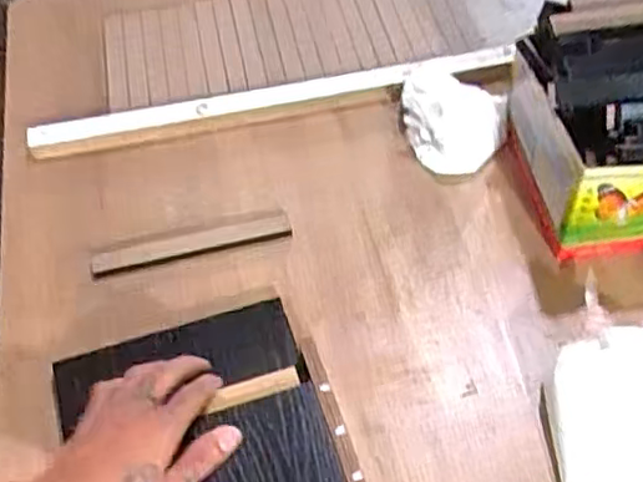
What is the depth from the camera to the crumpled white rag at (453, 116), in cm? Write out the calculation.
Edges: (440, 69), (440, 175)
Real size parallel to the image plane ~ 10.9 cm
Apparent size = 175 - 69 = 106 px
Focal length ~ 730 px
Depth = focal length * real size / apparent size = 730 * 10.9 / 106 = 75.1 cm
